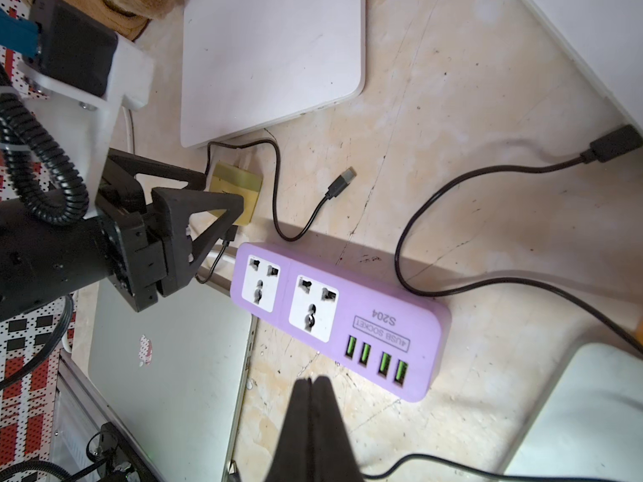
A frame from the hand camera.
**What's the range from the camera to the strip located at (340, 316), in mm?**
179 millimetres.

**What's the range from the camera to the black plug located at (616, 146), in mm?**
134 millimetres.

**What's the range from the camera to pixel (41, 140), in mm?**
118 millimetres.

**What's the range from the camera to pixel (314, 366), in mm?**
224 millimetres.

